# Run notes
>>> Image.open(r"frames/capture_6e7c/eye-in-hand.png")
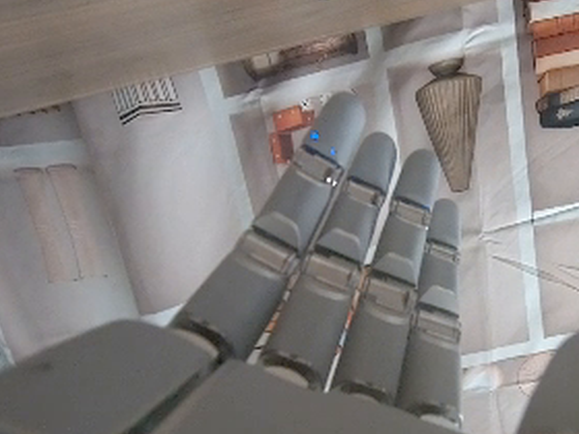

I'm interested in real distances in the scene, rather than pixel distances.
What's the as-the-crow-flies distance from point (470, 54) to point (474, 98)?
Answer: About 4.3 centimeters, straight-line.
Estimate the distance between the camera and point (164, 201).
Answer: Its depth is about 61.2 centimeters.
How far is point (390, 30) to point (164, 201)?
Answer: I get 32.0 centimeters.
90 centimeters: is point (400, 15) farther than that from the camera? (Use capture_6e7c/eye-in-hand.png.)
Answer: no
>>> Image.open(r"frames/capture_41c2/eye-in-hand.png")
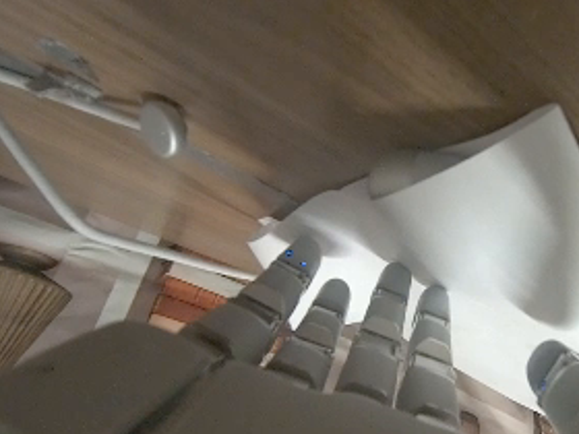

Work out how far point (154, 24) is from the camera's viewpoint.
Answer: Point (154, 24) sits about 14.1 centimeters away.
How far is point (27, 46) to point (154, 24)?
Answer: The distance is about 6.6 centimeters.
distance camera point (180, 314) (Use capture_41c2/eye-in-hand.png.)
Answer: Approximately 48.2 centimeters.
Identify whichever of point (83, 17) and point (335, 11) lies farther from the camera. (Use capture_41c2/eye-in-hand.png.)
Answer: It's point (83, 17).
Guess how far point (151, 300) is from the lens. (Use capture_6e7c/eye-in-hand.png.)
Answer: Maybe 63.3 centimeters.
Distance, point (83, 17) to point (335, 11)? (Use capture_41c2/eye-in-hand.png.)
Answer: It's about 8.0 centimeters.
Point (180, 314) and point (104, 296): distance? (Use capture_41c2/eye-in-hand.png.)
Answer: Around 6.3 centimeters.
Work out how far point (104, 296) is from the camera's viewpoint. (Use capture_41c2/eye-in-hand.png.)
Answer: Somewhere near 46.5 centimeters.
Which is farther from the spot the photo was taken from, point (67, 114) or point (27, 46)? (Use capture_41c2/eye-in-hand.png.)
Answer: I'd go with point (67, 114).
